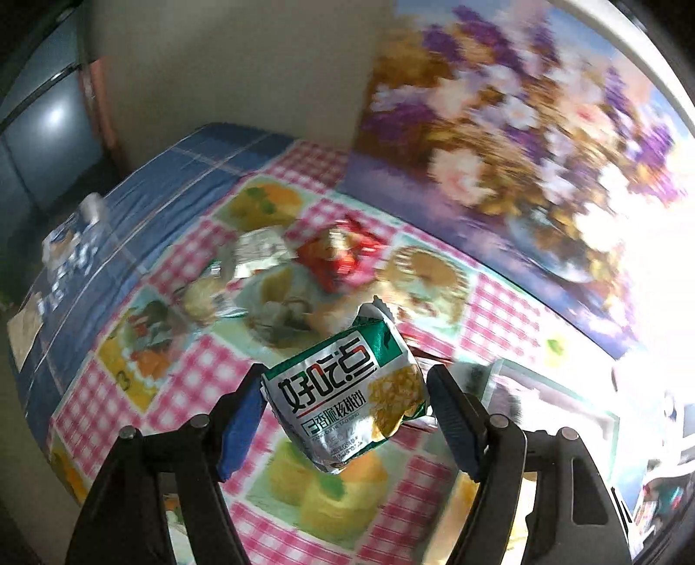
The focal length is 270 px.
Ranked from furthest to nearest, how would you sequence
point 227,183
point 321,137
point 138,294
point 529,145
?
point 321,137 → point 227,183 → point 138,294 → point 529,145

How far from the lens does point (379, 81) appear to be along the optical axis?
0.826ft

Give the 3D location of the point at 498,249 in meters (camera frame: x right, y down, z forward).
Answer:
(0.207, -0.067, 0.318)

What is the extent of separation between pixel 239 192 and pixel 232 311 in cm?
21.2

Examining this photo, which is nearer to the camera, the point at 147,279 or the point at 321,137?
the point at 147,279

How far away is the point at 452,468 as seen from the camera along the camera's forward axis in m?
0.210

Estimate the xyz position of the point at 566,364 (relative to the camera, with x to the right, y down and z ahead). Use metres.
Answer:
(0.315, 0.095, 0.277)

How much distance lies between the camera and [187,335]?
9.83 inches

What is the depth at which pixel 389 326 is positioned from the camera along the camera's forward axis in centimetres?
11.5

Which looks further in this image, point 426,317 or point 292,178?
point 292,178

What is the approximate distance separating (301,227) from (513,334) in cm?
31.0

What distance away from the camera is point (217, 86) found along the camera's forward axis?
1.398ft

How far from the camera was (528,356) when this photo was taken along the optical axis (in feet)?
0.914

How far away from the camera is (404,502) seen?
0.630 feet

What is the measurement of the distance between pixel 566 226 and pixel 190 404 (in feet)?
1.574

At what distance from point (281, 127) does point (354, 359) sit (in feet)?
1.739

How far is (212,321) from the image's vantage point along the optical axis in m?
0.248

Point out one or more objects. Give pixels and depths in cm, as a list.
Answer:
- checked tablecloth (190,381): 22.6 cm
